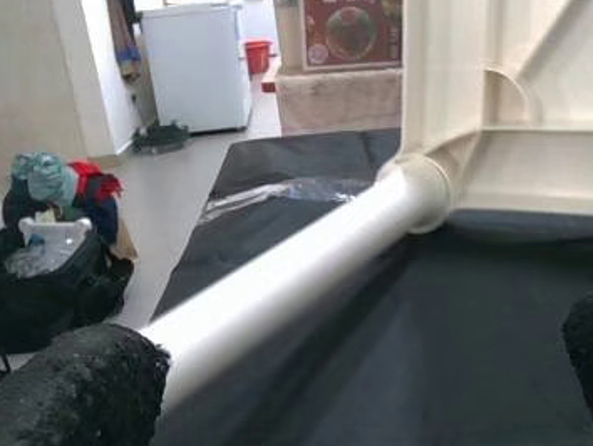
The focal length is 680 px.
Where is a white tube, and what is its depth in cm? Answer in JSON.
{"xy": [223, 321], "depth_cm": 30.0}
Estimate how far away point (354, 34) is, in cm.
115.2
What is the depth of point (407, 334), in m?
0.338
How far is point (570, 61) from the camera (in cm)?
41.0
